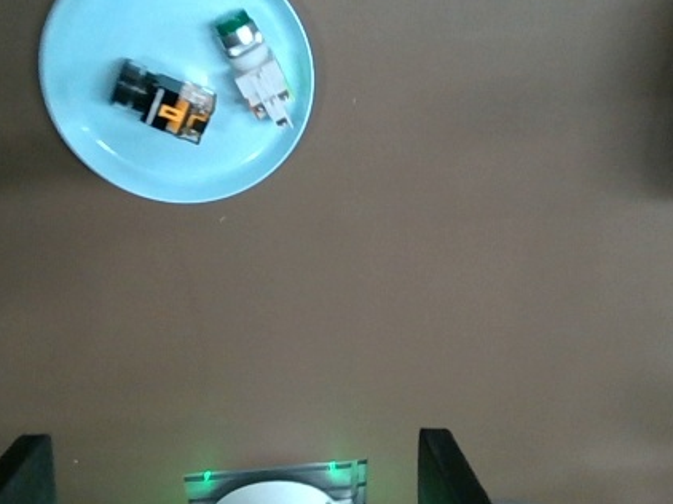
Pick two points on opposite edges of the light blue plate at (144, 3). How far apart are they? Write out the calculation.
True size ≈ 18.5 cm
Edge pixels: (40, 71), (313, 71)
Size in the image = 313 − 40 = 273 px
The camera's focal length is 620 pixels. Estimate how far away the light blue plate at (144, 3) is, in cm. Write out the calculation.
Distance from the camera = focal length × true size ÷ size in the image = 620 × 18.5 ÷ 273 = 42.0 cm
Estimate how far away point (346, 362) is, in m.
0.582
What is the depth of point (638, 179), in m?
0.501
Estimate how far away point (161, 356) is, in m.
0.564
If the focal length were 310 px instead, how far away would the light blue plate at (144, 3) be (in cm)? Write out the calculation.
Distance from the camera = focal length × true size ÷ size in the image = 310 × 18.5 ÷ 273 = 21.0 cm
